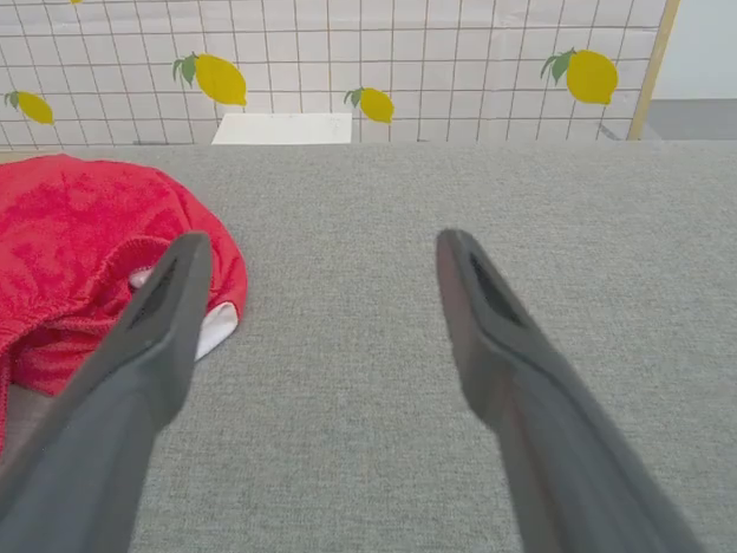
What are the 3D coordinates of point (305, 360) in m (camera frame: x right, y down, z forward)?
(-0.030, 0.038, 0.271)

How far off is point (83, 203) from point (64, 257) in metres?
0.037

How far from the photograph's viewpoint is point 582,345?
11.02 inches

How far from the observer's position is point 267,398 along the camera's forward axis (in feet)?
0.838

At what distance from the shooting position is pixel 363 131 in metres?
0.962

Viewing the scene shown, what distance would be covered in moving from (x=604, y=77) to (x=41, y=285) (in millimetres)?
895

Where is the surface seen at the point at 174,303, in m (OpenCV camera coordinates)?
(-0.032, 0.004, 0.092)

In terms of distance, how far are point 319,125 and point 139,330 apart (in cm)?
86.1

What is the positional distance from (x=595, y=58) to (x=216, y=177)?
0.716 meters

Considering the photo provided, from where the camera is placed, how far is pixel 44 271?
0.245m

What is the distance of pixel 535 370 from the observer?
80 millimetres

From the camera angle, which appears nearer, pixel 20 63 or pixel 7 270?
pixel 7 270

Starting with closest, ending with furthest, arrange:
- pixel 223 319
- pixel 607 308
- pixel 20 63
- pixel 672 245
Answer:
pixel 223 319 < pixel 607 308 < pixel 672 245 < pixel 20 63

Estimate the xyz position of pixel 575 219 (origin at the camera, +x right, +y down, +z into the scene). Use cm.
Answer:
(12.1, -3.5, 35.6)

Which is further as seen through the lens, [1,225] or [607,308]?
[607,308]

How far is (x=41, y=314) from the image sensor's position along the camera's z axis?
0.229 m

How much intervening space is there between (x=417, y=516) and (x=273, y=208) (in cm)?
20.8

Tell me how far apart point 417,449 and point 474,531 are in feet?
0.115

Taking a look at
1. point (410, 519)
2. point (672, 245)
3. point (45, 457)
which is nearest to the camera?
point (45, 457)

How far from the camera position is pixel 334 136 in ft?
2.918

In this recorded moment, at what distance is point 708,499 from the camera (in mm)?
230

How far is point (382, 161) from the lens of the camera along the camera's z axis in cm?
41.8
